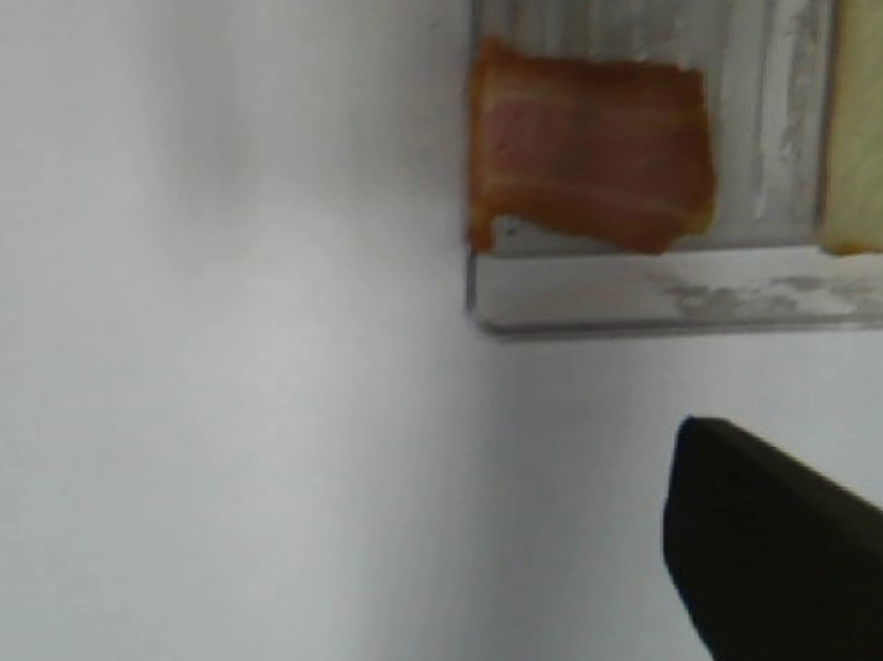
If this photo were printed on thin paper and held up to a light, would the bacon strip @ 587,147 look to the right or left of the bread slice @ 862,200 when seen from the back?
Right.
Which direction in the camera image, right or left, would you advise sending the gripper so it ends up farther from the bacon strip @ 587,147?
Left.
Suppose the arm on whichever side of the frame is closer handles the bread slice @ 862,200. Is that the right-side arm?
Yes.
